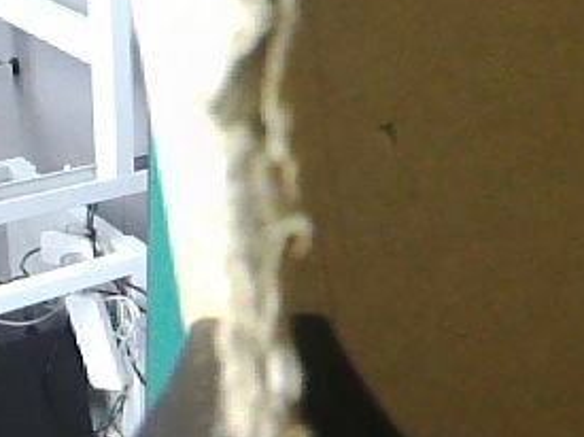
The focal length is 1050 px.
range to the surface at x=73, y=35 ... 281.4 centimetres
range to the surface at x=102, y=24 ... 247.4 centimetres
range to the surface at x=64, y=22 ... 285.8 centimetres
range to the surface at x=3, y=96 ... 364.0 centimetres
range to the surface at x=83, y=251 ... 298.6 centimetres
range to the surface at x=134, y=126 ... 270.8 centimetres
